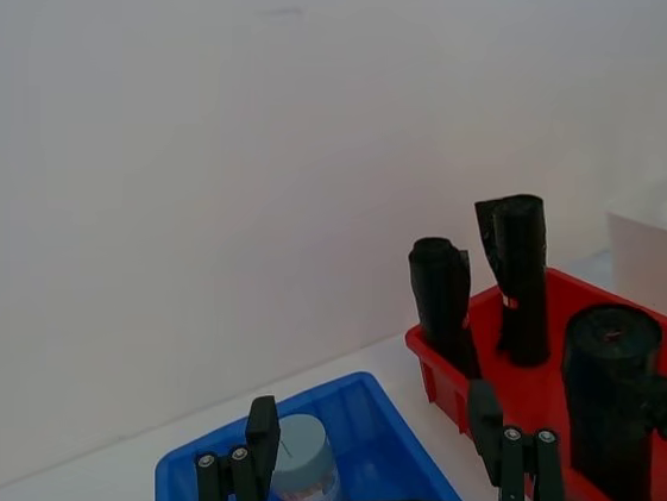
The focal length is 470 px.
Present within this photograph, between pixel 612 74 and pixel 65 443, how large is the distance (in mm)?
698

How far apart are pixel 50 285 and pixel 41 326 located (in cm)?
4.1

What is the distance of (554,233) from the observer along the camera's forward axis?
0.571 meters

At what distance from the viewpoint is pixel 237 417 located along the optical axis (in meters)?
0.477

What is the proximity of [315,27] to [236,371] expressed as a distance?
342 millimetres

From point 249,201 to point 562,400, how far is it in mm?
333

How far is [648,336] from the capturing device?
0.725ft

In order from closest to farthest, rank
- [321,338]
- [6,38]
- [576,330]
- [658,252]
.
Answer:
[576,330] → [6,38] → [658,252] → [321,338]

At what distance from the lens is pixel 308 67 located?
1.366 ft

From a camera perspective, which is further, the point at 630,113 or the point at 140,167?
the point at 630,113

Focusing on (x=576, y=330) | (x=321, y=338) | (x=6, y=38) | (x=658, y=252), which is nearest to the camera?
(x=576, y=330)

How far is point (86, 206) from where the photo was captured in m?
0.398

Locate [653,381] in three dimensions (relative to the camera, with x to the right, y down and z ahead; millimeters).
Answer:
(151, 62, 213)

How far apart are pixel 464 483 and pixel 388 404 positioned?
0.089 metres

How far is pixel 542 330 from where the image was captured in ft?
1.408

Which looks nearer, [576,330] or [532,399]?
[576,330]

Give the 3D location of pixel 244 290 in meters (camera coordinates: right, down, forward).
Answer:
(-0.087, 0.040, 0.466)

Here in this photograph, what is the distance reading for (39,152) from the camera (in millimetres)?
375

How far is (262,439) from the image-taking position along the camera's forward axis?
0.163 meters

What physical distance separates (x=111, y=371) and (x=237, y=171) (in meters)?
0.225

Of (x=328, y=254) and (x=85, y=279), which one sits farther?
(x=328, y=254)

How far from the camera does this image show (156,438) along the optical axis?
0.472m

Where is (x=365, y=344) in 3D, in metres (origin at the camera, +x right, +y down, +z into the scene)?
(0.037, 0.107, 0.533)
